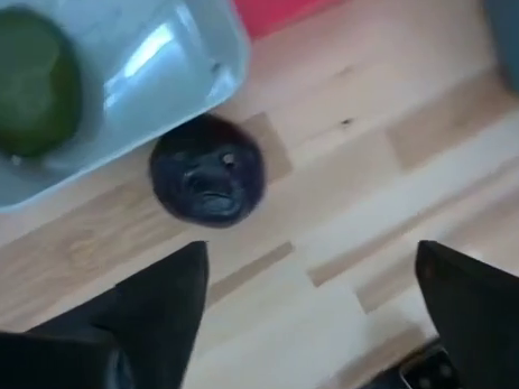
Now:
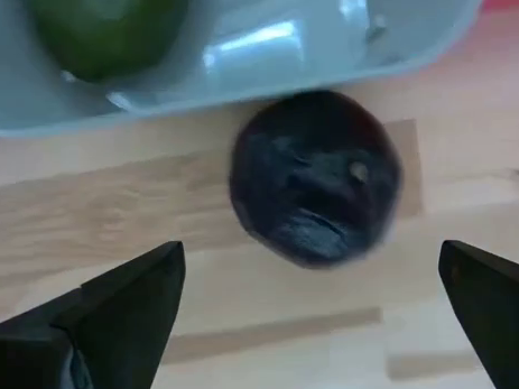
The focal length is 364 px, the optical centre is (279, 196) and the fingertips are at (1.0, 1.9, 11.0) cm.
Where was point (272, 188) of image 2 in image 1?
[182, 186]
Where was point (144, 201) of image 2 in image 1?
[98, 228]
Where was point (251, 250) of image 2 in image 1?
[189, 233]
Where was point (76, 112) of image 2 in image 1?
[31, 181]
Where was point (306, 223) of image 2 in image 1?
[208, 199]
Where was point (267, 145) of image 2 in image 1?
[169, 161]
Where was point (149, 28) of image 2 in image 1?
[65, 114]
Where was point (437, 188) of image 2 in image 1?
[296, 148]
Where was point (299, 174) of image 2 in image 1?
[194, 173]
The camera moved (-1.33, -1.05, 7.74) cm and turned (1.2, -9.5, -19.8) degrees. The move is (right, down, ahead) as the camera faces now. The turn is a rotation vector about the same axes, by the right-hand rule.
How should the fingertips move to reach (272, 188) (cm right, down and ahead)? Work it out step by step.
Same point in image 1: (182, 186)
Lens distortion: small
Corrected for the turn = (182, 186) rotated by (-1.2, 9.5, 19.8) degrees = (251, 172)
Shift in x = 251 - 272 = -21 px
Pixels from centre = 251 - 279 = -28 px
Depth = (focal length · move right - pixels from centre · move ahead) / shift = (364 · (-1.33) - (-28) · 7.74) / (-21) = (-484.12 - (-216.72)) / (-21) = -267.4 / (-21) = 12.7 cm
Right of the camera = (x - centre x) · depth / focal length = (272 - 279) · 12.7 / 364 = -0.2 cm
Down from the camera = (y - centre y) · depth / focal length = (188 - 196) · 12.7 / 364 = -0.3 cm
Offset = (right, down, depth) - fingertips = (-0.2, -0.3, 12.7) - (1.0, 1.9, 11.0) = (-1.2, -2.2, 1.7) cm
Is that point where the fingertips would close? no
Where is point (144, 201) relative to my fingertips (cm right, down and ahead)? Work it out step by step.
Same point in image 1: (98, 228)
Lens distortion: small
Corrected for the turn = (98, 228) rotated by (-1.2, 9.5, 19.8) degrees = (166, 184)
Shift in x = 166 - 144 = 22 px
Pixels from centre = 166 - 279 = -113 px
Depth = (focal length · move right - pixels from centre · move ahead) / shift = (364 · (-1.33) - (-113) · 7.74) / 22 = (-484.12 - (-874.62)) / 22 = 390.5 / 22 = 17.8 cm
Right of the camera = (x - centre x) · depth / focal length = (144 - 279) · 17.8 / 364 = -6.6 cm
Down from the camera = (y - centre y) · depth / focal length = (201 - 196) · 17.8 / 364 = 0.2 cm
Offset = (right, down, depth) - fingertips = (-6.6, 0.2, 17.8) - (1.0, 1.9, 11.0) = (-7.6, -1.7, 6.8) cm
Is that point where the fingertips would close? no
